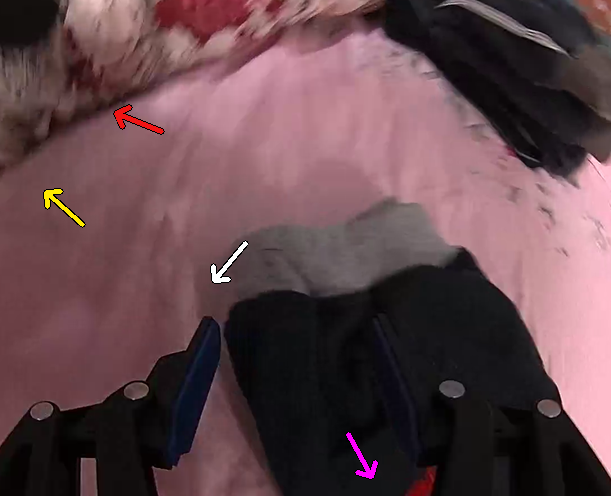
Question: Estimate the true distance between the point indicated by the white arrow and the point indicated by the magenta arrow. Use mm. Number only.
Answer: 121

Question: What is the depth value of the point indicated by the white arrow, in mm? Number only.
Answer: 174

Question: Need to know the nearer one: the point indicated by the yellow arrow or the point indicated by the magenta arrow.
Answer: point indicated by the magenta arrow

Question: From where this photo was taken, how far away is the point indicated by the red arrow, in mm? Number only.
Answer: 209

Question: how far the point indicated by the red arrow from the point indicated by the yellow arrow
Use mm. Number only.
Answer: 79

